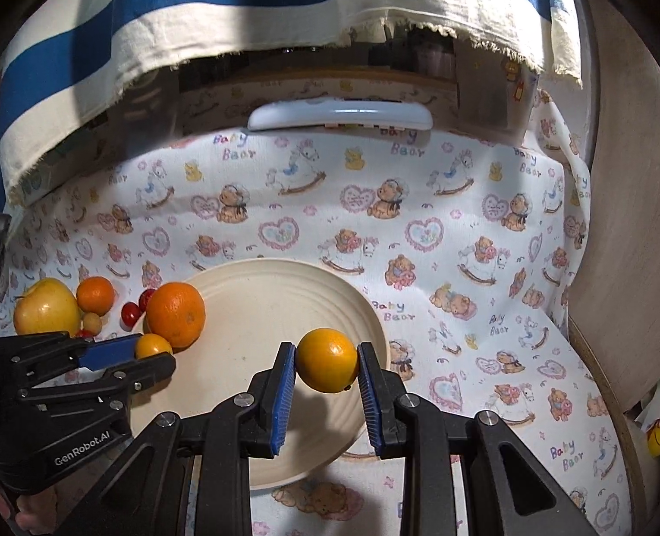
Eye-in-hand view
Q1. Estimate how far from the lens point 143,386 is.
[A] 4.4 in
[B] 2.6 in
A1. [A] 4.4 in

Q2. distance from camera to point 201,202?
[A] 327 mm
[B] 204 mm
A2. [B] 204 mm

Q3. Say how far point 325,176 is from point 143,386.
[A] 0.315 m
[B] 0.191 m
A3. [B] 0.191 m

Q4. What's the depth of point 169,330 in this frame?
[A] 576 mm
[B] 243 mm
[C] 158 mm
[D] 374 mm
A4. [C] 158 mm

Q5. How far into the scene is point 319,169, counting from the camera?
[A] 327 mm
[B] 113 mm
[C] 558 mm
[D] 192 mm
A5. [D] 192 mm

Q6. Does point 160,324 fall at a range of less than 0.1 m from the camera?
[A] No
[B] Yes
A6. [A] No

